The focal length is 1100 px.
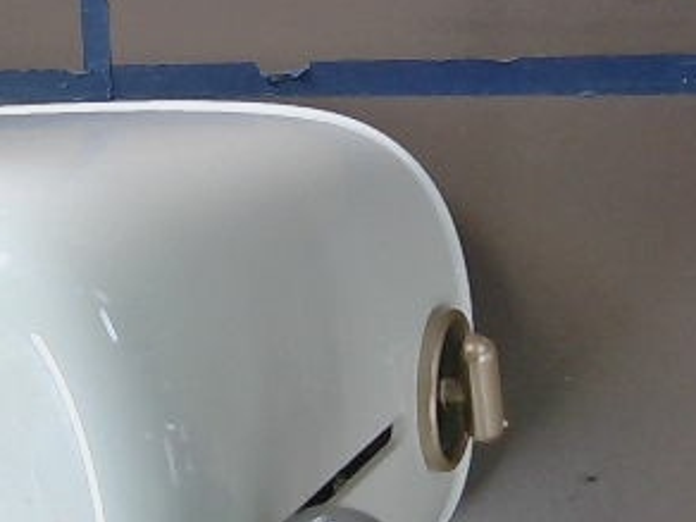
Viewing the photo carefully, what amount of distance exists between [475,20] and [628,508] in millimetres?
137

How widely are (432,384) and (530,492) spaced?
7.8 centimetres

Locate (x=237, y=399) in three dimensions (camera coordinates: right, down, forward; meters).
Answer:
(-0.018, 0.023, 0.182)

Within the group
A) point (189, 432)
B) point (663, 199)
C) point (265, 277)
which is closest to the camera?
point (189, 432)

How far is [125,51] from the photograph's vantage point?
331mm

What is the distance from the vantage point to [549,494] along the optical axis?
311mm

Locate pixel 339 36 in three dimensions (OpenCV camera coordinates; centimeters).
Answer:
(-0.2, -6.2, 30.6)

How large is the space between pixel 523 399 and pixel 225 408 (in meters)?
0.15

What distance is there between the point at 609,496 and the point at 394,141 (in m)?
0.11

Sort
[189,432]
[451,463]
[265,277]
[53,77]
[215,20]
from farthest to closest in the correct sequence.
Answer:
1. [53,77]
2. [215,20]
3. [451,463]
4. [265,277]
5. [189,432]

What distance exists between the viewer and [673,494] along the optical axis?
298mm

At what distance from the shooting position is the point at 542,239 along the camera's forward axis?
297 millimetres

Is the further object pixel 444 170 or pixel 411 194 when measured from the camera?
pixel 444 170

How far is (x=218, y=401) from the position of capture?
0.18 metres

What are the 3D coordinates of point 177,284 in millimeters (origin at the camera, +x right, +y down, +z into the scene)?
(-28, 4, 180)

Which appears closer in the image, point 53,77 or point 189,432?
point 189,432

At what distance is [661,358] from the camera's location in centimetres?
29.2

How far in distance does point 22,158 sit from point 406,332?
0.10 m

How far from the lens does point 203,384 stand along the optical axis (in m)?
0.18

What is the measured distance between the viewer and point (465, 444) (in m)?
0.27

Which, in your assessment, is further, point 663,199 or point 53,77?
point 53,77

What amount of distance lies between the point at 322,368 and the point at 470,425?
2.77 inches

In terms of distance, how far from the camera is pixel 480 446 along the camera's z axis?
31.5cm
